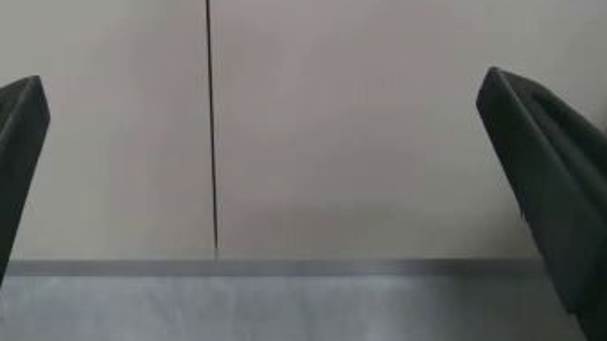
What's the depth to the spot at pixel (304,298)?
Its depth is about 831 millimetres.
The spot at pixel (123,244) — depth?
I'd say 680 millimetres.
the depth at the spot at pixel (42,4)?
Its depth is about 443 millimetres.
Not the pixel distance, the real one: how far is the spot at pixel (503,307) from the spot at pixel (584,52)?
Looks like 418 millimetres.
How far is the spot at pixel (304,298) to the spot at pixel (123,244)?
Estimated: 274 millimetres.
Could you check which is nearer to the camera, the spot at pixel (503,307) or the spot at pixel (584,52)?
That would be the spot at pixel (584,52).
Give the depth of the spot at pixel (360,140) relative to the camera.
600 millimetres, roughly.
